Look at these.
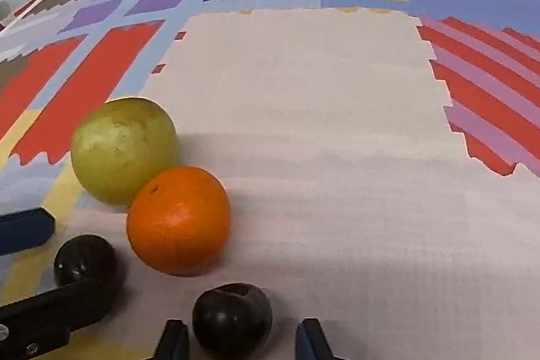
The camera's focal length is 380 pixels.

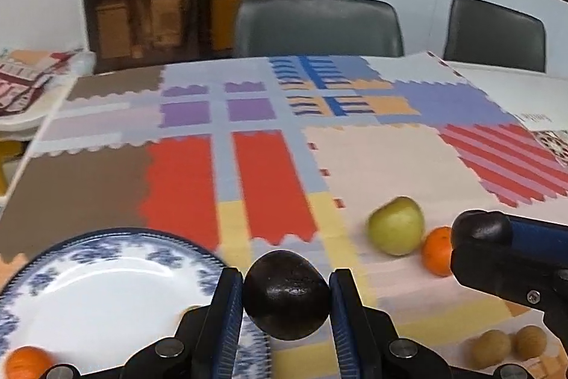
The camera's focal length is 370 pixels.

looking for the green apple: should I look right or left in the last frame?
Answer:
right
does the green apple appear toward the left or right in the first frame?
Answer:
left
